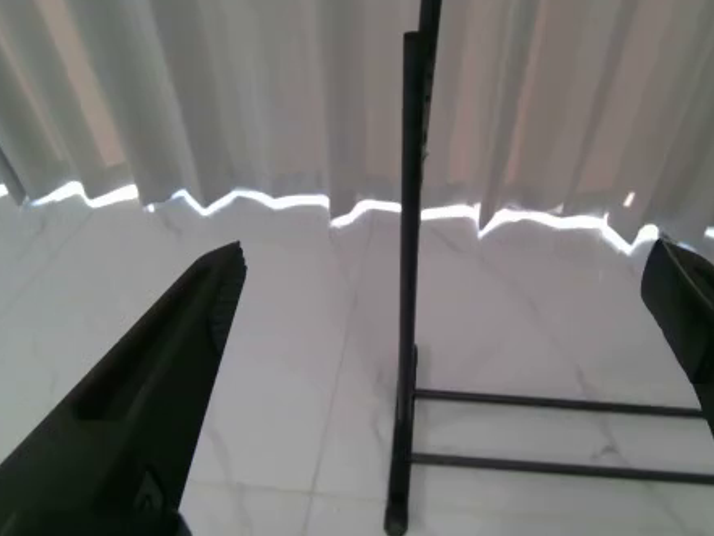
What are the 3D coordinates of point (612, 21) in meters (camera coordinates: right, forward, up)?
(0.565, 1.117, 0.544)

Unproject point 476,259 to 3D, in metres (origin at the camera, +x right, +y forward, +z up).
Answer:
(0.322, 1.380, 0.021)

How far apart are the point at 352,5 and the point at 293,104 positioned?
11.53 inches

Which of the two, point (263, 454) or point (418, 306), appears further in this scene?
point (418, 306)

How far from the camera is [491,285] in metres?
1.31

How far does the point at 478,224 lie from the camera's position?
1.47 metres

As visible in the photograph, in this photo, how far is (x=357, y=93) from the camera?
52.68 inches

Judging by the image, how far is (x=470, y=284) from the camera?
1313mm

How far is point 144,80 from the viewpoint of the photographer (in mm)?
1362

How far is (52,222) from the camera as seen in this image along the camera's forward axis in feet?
5.03

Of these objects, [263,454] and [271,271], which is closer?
[263,454]

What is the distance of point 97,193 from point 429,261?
3.205 feet

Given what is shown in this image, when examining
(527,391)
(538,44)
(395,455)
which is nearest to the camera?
(395,455)

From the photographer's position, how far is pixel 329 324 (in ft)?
4.04

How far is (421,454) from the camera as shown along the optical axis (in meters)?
0.98

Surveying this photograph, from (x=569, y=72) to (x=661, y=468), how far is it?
2.925 feet

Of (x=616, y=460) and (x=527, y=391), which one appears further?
(x=527, y=391)

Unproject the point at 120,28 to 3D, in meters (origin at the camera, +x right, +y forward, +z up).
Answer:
(-0.542, 1.271, 0.555)

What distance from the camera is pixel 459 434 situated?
1006mm

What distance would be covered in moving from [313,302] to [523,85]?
738 millimetres

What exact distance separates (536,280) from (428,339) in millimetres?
353

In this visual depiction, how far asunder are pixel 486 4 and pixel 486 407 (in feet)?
2.84

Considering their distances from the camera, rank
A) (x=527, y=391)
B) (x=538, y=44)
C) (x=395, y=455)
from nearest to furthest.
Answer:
(x=395, y=455)
(x=527, y=391)
(x=538, y=44)
